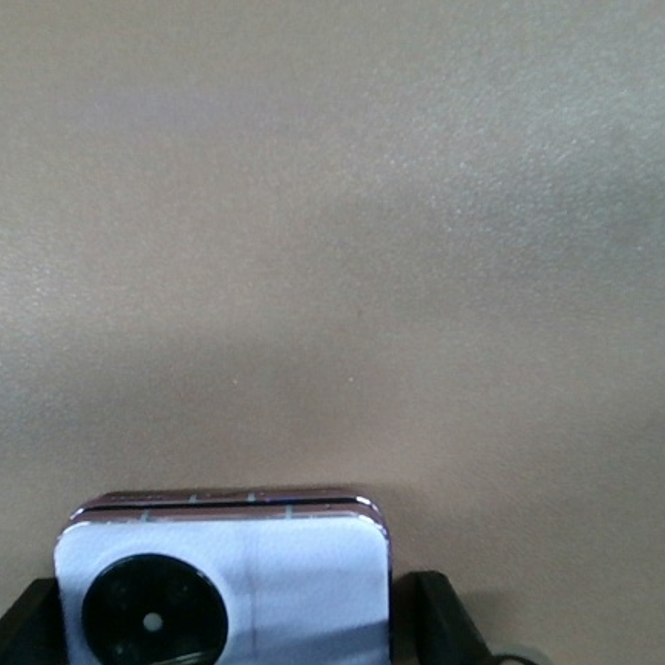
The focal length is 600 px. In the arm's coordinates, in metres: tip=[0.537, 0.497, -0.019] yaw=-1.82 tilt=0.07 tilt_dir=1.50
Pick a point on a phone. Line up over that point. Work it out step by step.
Phone: at (224, 598)
Going straight down, the gripper lands at: (242, 586)
Offset right in the picture ≈ 0.001 m
Offset up in the picture ≈ 0.016 m (measured in the arm's xy plane; from this camera angle, the point appears below the landing spot)
Picture right, in the arm's axes = (cos(yaw), sin(yaw)) = (cos(-1.82), sin(-1.82)) = (-0.247, -0.969)
Picture up, in the arm's axes = (-sin(yaw), cos(yaw)) = (0.969, -0.247)
Move = offset right * picture right + offset up * picture up = 0.001 * (-0.247, -0.969) + 0.016 * (0.969, -0.247) = (0.015, -0.005) m
Goal = tip + move = (0.537, 0.497) + (0.015, -0.005) = (0.552, 0.492) m
Distance to move = sqrt(0.015^2 + (-0.005)^2) = 0.016 m
Already lined up (within 0.02 m)? 0.016 < 0.02, so yes
